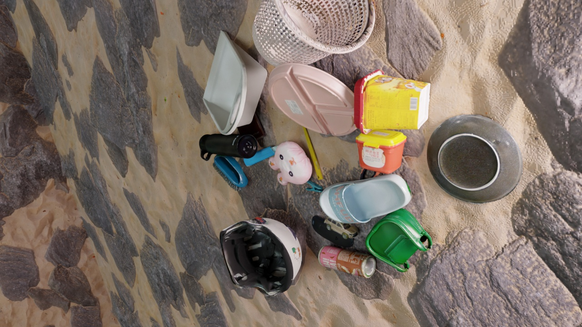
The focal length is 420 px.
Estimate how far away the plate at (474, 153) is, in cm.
78.7
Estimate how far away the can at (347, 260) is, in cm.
107.5
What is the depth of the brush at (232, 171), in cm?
129.6
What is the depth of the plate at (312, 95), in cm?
91.3
